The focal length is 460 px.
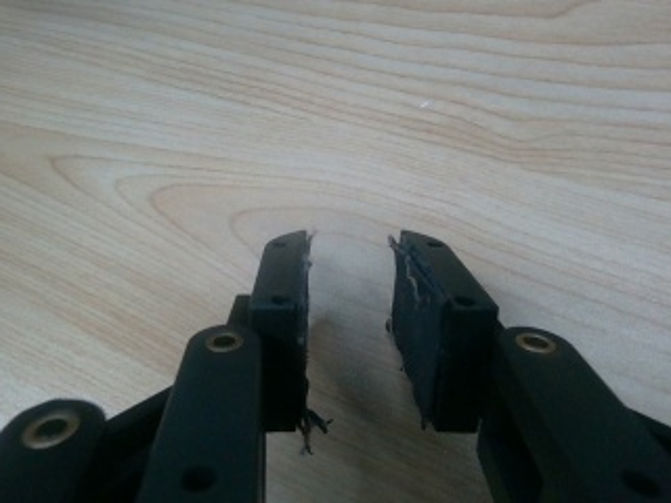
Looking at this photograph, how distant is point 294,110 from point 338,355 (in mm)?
88

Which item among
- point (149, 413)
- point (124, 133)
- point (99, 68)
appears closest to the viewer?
point (149, 413)

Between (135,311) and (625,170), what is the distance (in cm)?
14.1

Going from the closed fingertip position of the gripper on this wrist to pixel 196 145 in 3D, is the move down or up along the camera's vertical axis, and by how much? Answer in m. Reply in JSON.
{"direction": "up", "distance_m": 0.042}

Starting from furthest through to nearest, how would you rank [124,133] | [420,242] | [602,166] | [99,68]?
[99,68] → [124,133] → [602,166] → [420,242]

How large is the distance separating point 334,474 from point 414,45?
0.144 m

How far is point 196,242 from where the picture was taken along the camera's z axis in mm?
131

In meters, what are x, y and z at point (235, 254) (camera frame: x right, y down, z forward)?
(-0.028, 0.001, 0.128)

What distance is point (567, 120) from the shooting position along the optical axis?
14.2 cm

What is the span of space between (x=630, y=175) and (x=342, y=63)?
0.323 feet

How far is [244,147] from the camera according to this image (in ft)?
0.490

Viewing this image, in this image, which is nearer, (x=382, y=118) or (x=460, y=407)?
(x=460, y=407)

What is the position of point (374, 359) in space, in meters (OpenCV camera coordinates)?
(0.009, 0.026, 0.109)

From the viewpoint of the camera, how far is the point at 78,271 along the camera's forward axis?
13.0cm

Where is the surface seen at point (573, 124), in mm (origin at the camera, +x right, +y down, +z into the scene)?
(71, -38, 141)

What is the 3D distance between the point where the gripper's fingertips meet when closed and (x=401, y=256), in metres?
0.022

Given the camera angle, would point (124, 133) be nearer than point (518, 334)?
No

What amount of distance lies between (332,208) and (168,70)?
0.317 ft

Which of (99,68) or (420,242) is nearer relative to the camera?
(420,242)

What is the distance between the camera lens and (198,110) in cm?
16.1

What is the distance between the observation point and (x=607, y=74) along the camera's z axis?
150 mm

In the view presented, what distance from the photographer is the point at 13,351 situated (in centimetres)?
11.8

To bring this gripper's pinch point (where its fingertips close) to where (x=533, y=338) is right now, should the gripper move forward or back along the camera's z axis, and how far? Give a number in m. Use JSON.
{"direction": "back", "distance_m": 0.040}

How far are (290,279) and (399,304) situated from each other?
34 millimetres

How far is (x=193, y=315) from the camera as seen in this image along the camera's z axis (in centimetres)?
11.9

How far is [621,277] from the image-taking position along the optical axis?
11.5 cm

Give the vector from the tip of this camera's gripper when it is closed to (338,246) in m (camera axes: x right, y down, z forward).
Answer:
(-0.001, -0.008, 0.014)
